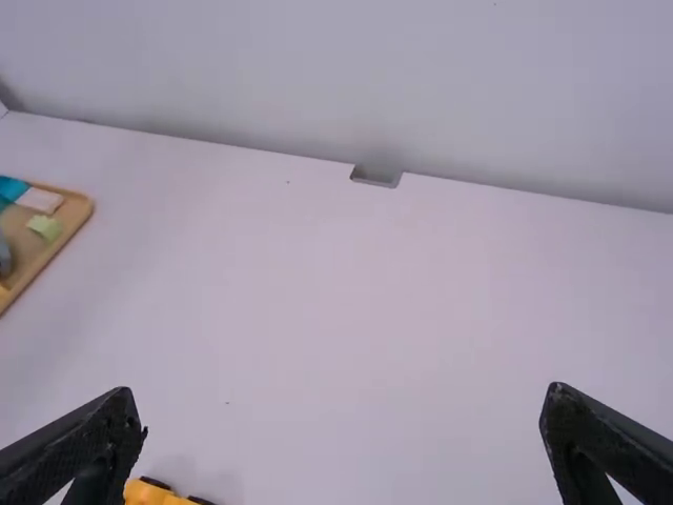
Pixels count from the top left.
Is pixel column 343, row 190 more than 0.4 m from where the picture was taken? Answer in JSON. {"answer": true}
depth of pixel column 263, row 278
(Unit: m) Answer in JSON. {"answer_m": 0.465}
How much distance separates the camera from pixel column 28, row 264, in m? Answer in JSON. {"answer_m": 0.526}
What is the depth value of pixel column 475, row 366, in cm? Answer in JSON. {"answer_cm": 37.3}
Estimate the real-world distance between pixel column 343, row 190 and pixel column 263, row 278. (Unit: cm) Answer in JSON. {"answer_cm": 15.5}
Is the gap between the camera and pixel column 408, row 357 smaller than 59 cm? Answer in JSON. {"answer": true}
